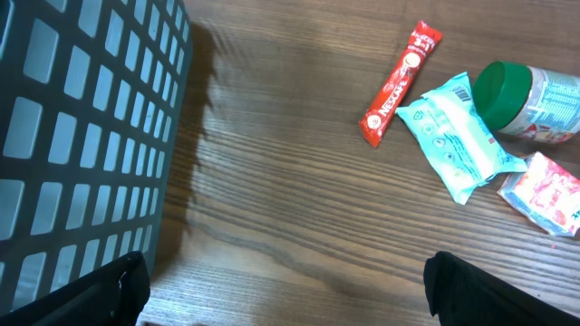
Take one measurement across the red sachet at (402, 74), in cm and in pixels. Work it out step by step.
Physical size: about 14.9 cm
Edge pixels: (365, 138), (430, 28)
Size in the image = sqrt((430 - 365)^2 + (138 - 28)^2) = 128 px
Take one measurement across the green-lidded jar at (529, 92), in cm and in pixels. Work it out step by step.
Physical size: about 6.4 cm
Edge pixels: (520, 136), (535, 67)
Size in the image = sqrt((535 - 520)^2 + (136 - 67)^2) = 71 px
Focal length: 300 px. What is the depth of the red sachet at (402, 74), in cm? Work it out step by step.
Depth = focal length * physical size / size in the image = 300 * 14.9 / 128 = 34.9 cm
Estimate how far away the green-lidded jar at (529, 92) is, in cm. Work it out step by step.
Depth = focal length * physical size / size in the image = 300 * 6.4 / 71 = 27.0 cm
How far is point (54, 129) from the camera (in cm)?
14.5
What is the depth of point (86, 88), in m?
0.164
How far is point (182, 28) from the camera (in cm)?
29.8
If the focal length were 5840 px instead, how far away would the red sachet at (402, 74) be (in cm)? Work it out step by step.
Depth = focal length * physical size / size in the image = 5840 * 14.9 / 128 = 679.8 cm
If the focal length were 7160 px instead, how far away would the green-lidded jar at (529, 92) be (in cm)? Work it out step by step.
Depth = focal length * physical size / size in the image = 7160 * 6.4 / 71 = 645.4 cm
